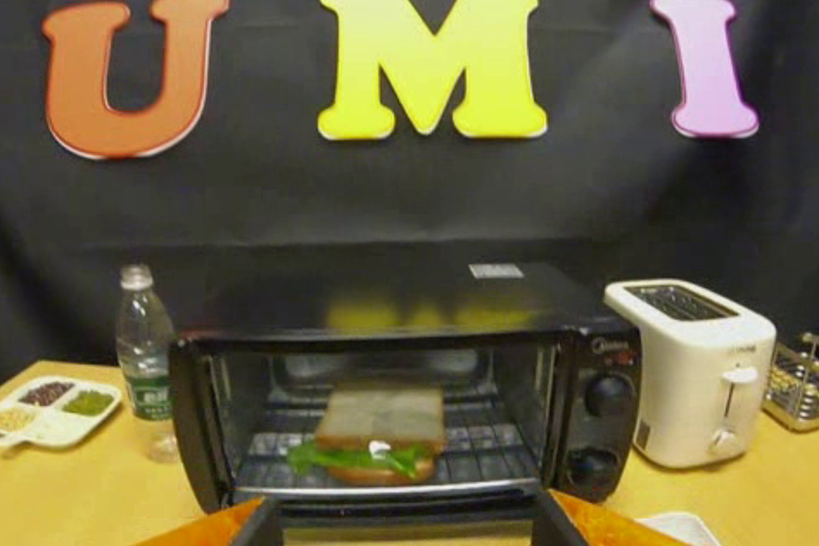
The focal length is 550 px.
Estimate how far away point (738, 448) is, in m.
0.423
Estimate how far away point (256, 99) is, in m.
0.739
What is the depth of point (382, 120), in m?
0.759
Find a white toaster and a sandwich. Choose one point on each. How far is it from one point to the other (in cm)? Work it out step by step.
White toaster: pixel (707, 339), depth ~ 41.1 cm
Sandwich: pixel (377, 439), depth ~ 39.5 cm
Gap in the image plane ~ 28.2 cm
Depth gap = 41.1 - 39.5 = 1.6 cm
Distance = sqrt(gap in the image plane**2 + depth gap**2) = sqrt(28.2**2 + 1.6**2) = 28.2 cm
